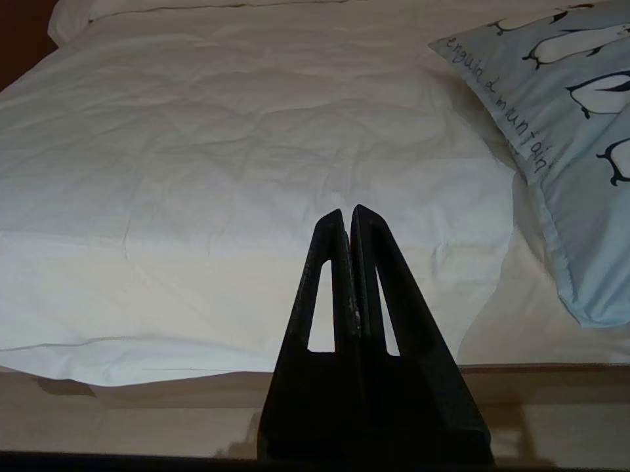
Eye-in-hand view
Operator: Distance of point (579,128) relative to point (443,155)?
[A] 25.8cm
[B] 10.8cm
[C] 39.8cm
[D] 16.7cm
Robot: D
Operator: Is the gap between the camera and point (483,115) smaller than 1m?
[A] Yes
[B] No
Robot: A
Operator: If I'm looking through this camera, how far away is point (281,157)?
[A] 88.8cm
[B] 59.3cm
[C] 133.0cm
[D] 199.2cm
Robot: B
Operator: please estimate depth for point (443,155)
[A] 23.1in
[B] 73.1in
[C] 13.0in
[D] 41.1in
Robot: A
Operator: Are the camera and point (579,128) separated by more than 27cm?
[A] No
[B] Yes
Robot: B
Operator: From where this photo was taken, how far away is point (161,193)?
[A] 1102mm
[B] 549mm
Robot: B
